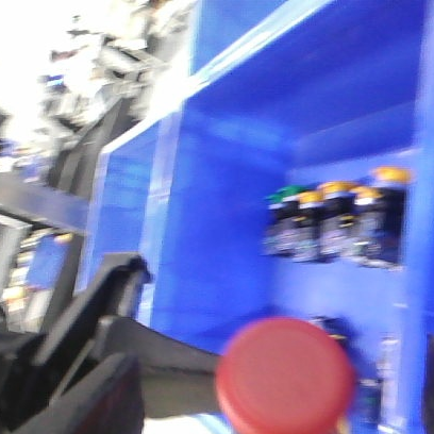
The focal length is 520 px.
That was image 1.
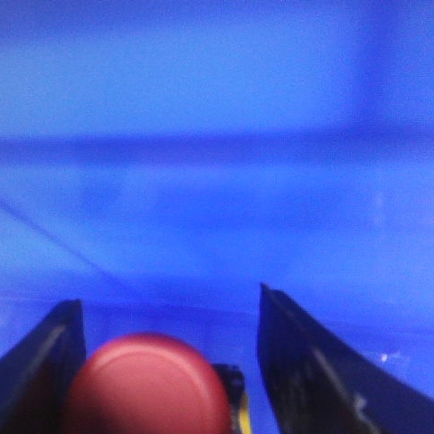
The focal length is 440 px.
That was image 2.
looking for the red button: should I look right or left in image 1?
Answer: right
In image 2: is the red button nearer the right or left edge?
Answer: left
